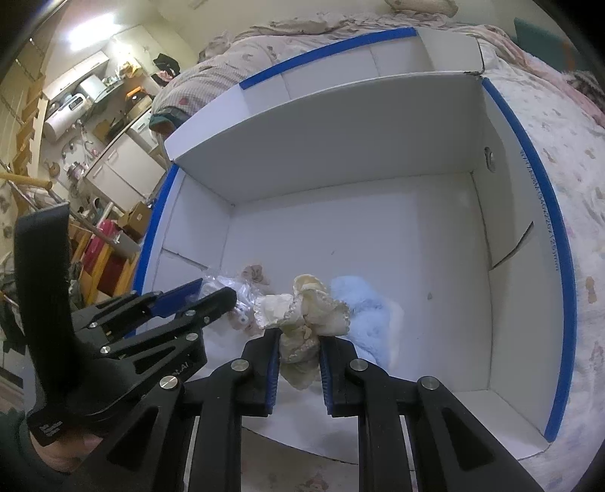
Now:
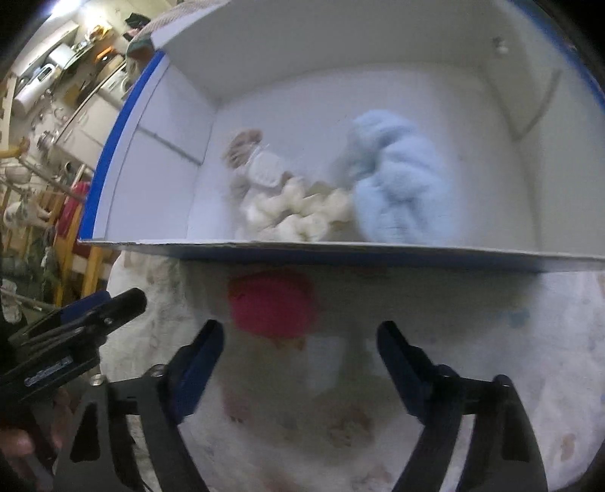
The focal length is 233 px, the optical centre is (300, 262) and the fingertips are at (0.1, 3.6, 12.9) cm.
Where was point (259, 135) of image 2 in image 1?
[261, 271]
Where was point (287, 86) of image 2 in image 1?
[290, 203]
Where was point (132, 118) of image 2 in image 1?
[158, 238]
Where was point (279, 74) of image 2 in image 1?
[284, 189]
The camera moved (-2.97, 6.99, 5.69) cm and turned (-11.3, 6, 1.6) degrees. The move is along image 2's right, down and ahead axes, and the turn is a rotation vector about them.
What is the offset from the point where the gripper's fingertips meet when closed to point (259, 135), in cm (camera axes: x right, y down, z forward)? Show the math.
Match in image 1: (261, 271)
Lens distortion: too large to triangulate
Depth by eye ≈ 17.2 cm
Right of the camera ≈ -3.5 cm
Down from the camera ≈ -10.6 cm
Offset = (right, down, depth) - fingertips = (-3.5, -10.6, 17.2) - (0.1, 3.6, 12.9) = (-3.6, -14.2, 4.3) cm
Between the fingers? no
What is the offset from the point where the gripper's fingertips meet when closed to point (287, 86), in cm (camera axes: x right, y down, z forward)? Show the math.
Match in image 1: (290, 203)
Lens distortion: too large to triangulate
Depth by eye ≈ 20.5 cm
Right of the camera ≈ -1.5 cm
Down from the camera ≈ -19.7 cm
Offset = (right, down, depth) - fingertips = (-1.5, -19.7, 20.5) - (0.1, 3.6, 12.9) = (-1.6, -23.3, 7.6) cm
Between the fingers? no
